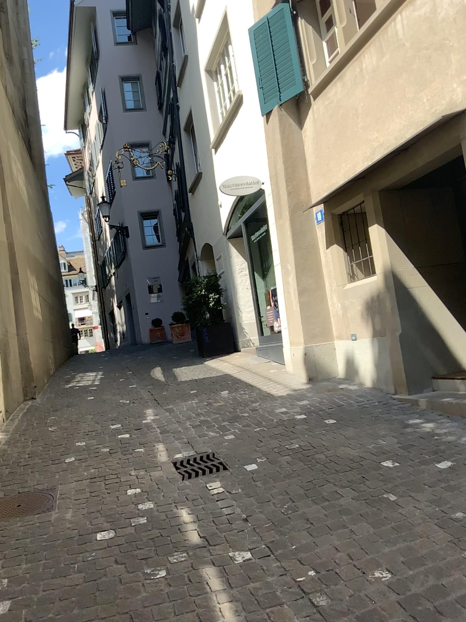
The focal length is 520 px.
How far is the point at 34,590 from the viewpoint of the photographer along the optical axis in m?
2.49

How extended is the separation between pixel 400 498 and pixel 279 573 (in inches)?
38.2

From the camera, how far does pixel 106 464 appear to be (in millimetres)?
4262

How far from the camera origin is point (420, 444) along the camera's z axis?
3.85m

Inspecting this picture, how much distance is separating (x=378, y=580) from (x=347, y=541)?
1.18 ft

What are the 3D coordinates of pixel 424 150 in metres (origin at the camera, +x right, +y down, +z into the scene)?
(1.67, -1.39, 4.54)

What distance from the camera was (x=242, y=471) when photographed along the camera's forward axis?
12.5 ft

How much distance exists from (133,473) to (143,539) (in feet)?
3.64

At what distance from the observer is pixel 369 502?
3061mm

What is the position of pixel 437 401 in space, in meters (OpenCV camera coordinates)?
(1.90, 0.86, 4.84)

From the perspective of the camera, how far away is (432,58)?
4.36m

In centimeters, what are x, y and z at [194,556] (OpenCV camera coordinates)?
(-21, 128, 269)

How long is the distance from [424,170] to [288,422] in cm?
265

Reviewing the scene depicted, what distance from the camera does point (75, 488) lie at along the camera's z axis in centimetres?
377

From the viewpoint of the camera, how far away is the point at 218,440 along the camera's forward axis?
15.2ft

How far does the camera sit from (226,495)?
344 centimetres
